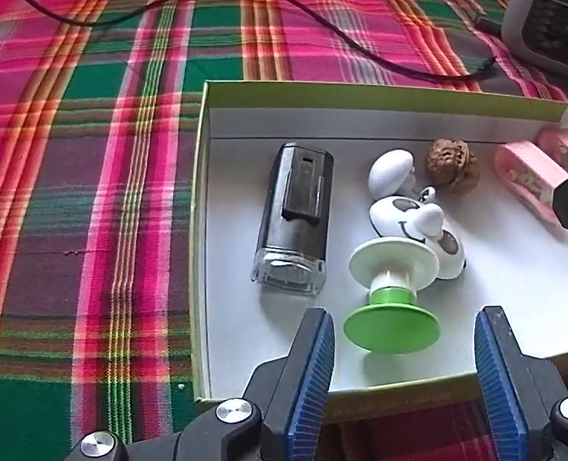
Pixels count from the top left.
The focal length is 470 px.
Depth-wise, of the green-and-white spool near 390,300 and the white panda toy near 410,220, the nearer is the green-and-white spool.
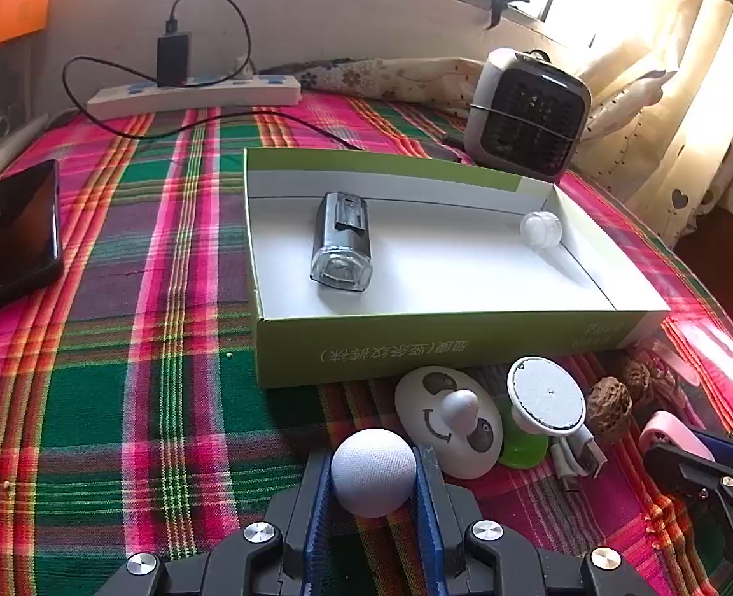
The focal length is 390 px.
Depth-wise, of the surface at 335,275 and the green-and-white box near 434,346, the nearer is the green-and-white box near 434,346.
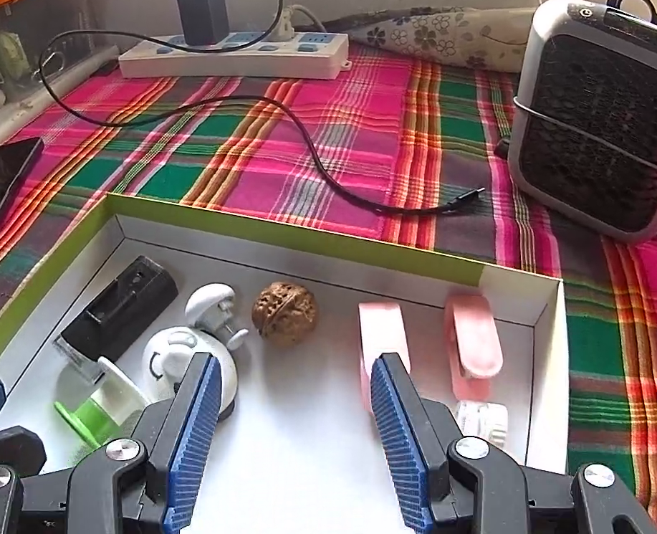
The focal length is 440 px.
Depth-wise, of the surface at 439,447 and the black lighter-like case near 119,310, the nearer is the surface at 439,447.
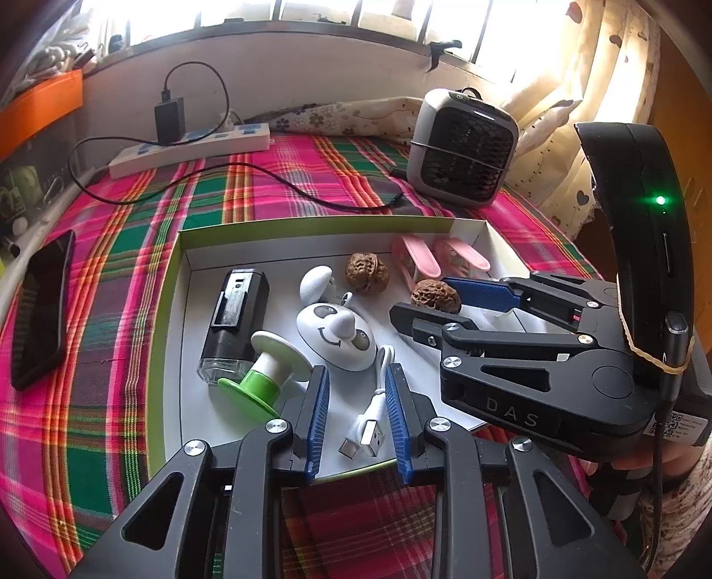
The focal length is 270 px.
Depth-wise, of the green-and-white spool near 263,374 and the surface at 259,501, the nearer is the surface at 259,501.
